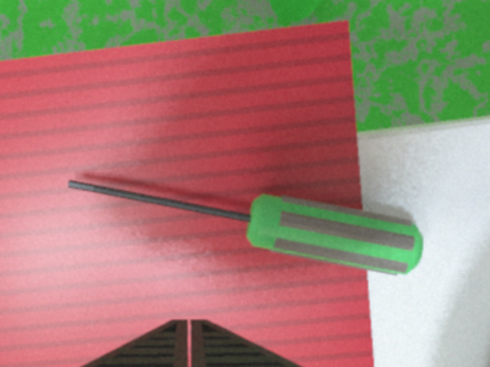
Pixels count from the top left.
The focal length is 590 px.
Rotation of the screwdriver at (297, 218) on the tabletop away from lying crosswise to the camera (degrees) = 11
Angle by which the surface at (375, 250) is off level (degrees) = 7
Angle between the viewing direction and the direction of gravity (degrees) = 7
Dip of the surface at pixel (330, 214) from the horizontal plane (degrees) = 53
